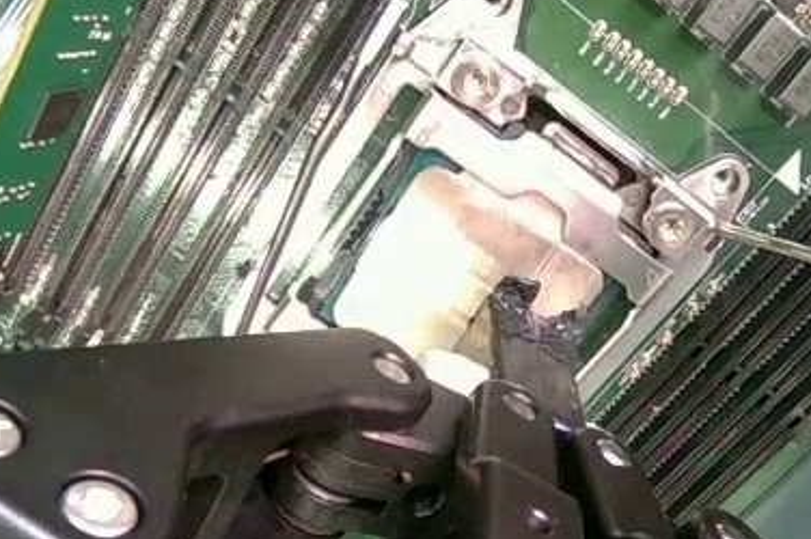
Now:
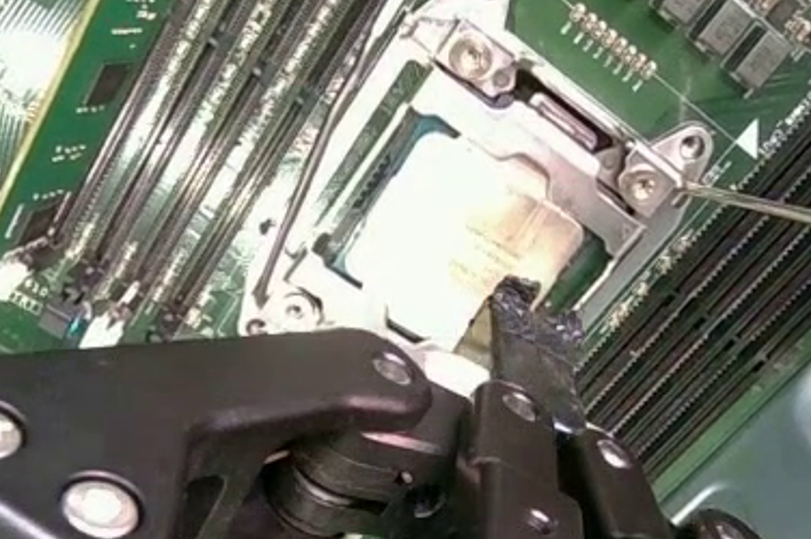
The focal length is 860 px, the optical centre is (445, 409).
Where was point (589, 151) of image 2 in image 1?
[610, 188]
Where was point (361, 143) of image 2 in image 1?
[350, 178]
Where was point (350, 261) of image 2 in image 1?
[338, 309]
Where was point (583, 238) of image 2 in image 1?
[602, 284]
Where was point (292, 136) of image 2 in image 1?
[272, 170]
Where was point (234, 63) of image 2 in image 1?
[204, 88]
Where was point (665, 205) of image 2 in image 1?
[694, 248]
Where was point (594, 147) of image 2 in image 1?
[615, 183]
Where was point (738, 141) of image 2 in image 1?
[778, 175]
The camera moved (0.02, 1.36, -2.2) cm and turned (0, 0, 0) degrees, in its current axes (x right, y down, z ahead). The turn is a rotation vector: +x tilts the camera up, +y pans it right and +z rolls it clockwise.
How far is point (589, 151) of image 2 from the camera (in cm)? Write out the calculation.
Same point in image 1: (610, 188)
Lens distortion: small
Corrected for the turn = (610, 188) rotated by (0, 0, 0) degrees = (610, 188)
Shift in y = 188 − 151 = 37 px
Pixels from centre = 188 − 409 = -221 px
Depth = (focal length × move down − pixels from centre × move ahead) / shift = (860 × 1.36 − (-221) × (-2.2)) / 37 = (1169.6 − 486.2) / 37 = 683.4 / 37 = 18.5 cm
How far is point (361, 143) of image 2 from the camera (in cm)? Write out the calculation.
Same point in image 1: (350, 178)
Lens distortion: small
Corrected for the turn = (350, 178) rotated by (0, 0, 0) degrees = (350, 178)
Shift in y = 178 − 143 = 35 px
Pixels from centre = 178 − 409 = -231 px
Depth = (focal length × move down − pixels from centre × move ahead) / shift = (860 × 1.36 − (-231) × (-2.2)) / 35 = (1169.6 − 508.2) / 35 = 661.4 / 35 = 18.9 cm
